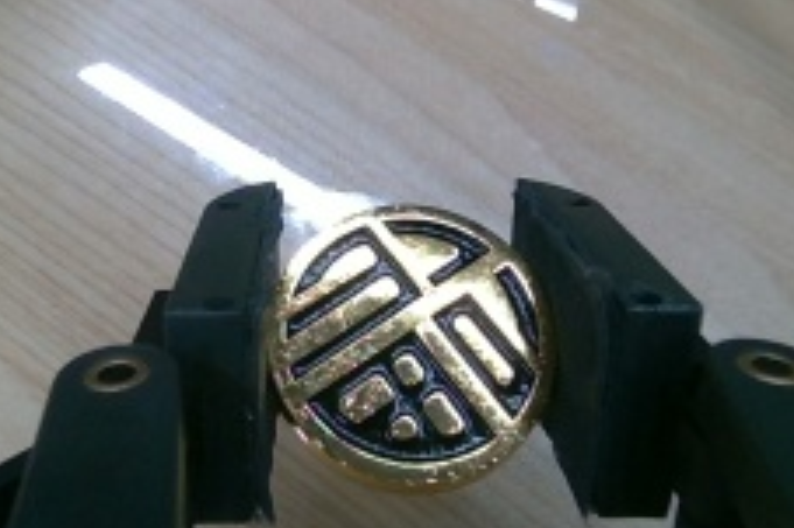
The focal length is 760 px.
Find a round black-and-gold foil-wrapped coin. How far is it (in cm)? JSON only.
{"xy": [407, 319], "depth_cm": 7.4}
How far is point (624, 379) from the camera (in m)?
0.07
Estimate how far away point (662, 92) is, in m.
0.16
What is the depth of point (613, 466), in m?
0.07
